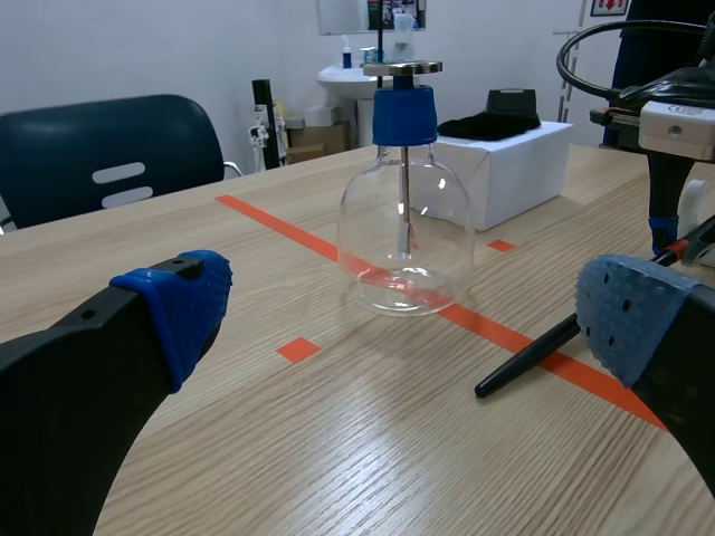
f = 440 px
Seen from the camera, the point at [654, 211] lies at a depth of 0.311 m.
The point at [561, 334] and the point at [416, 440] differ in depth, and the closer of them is the point at [416, 440].
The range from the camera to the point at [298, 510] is 0.177 m.
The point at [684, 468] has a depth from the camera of 0.187 m.
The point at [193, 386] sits 0.243 m from the camera.
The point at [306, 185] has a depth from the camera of 0.575 m.
